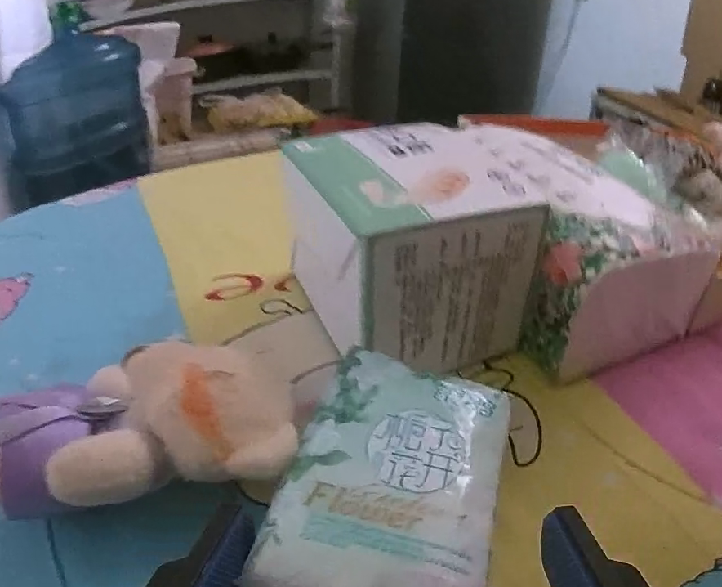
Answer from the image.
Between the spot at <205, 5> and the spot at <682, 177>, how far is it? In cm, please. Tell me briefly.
Around 183.9 centimetres, point to point.
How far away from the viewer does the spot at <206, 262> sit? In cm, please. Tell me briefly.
Maybe 24.5 centimetres.
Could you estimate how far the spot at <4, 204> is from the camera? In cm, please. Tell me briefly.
Looks like 66.8 centimetres.
